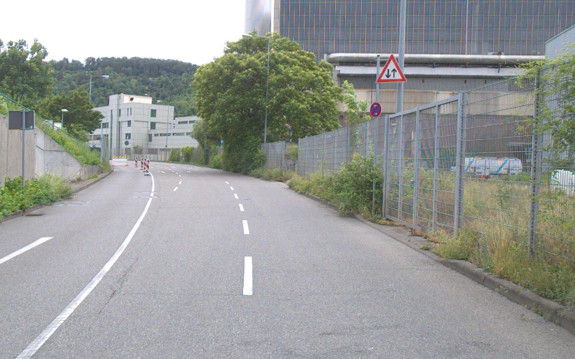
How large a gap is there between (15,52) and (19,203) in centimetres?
2515

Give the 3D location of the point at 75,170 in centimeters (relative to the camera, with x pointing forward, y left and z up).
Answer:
(3372, 1238, 53)

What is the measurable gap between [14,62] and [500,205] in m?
37.8

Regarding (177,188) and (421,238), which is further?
(177,188)

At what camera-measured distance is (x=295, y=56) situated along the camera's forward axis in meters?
51.5

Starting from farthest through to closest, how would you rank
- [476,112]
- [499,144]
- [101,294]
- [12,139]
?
1. [12,139]
2. [476,112]
3. [499,144]
4. [101,294]

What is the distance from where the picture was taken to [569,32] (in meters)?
48.6

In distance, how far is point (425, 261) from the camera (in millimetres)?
9492

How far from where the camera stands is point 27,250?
10.0 m

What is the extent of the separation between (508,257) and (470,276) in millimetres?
630

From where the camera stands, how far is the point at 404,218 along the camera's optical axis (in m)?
13.9

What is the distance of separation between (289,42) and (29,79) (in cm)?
2328

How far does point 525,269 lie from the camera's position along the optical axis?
7140 millimetres

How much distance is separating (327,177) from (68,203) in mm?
9837

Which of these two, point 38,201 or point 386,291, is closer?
point 386,291

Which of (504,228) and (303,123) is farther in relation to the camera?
(303,123)

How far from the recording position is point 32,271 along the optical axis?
807 centimetres

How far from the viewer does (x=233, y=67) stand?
4941 cm

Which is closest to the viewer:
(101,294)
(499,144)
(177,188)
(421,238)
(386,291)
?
(101,294)

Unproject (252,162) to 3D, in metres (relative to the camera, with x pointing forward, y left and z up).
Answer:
(49.42, 2.96, 1.39)

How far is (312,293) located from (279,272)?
1.34 m

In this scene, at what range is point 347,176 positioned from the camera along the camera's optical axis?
63.2ft

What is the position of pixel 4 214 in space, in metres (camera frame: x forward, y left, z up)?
(14.85, 7.30, -0.87)
